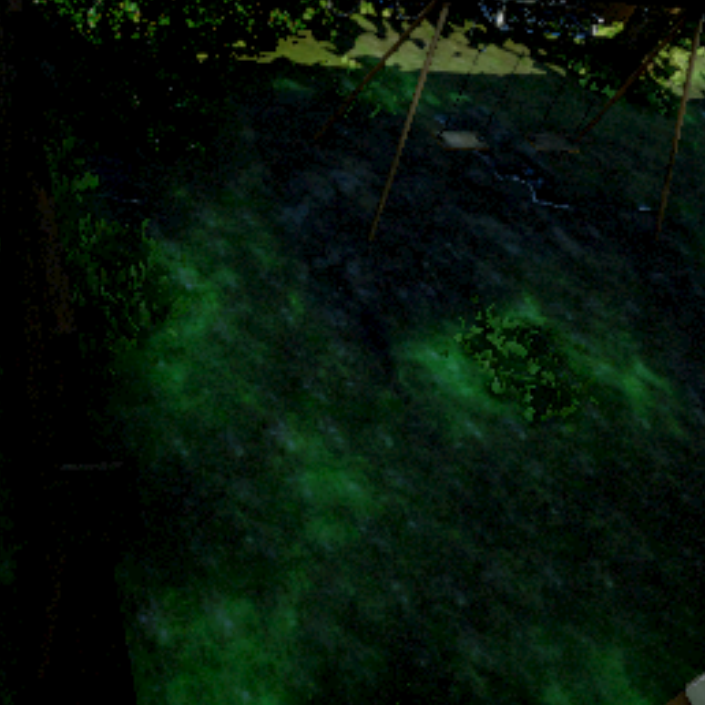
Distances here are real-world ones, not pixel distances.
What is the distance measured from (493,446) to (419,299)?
5.41ft

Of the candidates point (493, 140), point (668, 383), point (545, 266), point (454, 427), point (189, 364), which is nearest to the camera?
point (189, 364)

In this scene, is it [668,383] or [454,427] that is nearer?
[454,427]

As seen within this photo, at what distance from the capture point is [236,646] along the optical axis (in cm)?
581

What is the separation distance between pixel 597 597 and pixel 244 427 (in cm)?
277

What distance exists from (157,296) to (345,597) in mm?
2891

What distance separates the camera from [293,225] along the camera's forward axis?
28.8 feet

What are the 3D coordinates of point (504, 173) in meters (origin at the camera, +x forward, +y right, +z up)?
(10.72, 1.71, 2.18)

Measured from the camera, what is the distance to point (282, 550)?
6353 mm

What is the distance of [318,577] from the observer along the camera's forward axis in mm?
6322

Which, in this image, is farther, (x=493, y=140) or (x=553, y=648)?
(x=493, y=140)

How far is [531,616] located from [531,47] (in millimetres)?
9276

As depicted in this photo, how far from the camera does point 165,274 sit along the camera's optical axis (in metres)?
7.71

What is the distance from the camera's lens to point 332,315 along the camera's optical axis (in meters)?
8.11

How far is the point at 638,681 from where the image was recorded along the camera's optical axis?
269 inches

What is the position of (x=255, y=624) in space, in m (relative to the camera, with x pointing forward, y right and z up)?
(5.95, -0.68, -1.69)

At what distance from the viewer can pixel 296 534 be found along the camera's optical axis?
6473 millimetres

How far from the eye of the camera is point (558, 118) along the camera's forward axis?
475 inches

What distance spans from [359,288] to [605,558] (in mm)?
2950

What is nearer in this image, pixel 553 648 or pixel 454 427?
pixel 553 648

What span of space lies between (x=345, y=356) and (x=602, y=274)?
350 centimetres

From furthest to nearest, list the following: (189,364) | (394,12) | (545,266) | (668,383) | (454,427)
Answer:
1. (394,12)
2. (545,266)
3. (668,383)
4. (454,427)
5. (189,364)

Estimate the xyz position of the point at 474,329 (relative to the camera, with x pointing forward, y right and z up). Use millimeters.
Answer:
(8627, 1048, 280)
